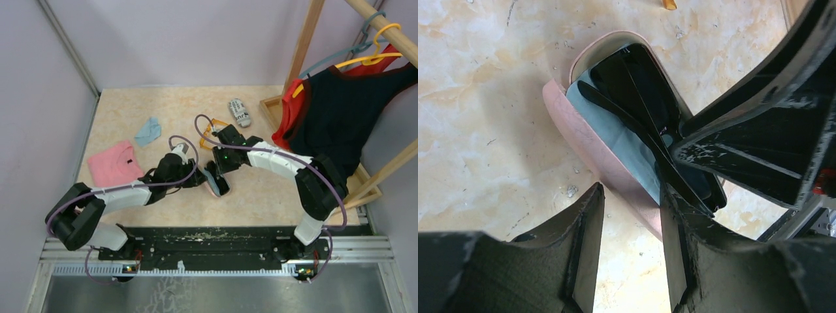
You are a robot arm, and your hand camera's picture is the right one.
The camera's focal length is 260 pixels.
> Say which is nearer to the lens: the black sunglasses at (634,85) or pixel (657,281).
The black sunglasses at (634,85).
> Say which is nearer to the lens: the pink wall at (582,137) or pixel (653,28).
The pink wall at (582,137).
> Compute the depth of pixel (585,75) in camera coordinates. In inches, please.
6.5 in.
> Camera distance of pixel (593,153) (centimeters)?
14.3 cm.
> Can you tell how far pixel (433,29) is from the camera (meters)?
0.132 m.
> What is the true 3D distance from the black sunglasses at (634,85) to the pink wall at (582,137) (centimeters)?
4.9 cm.
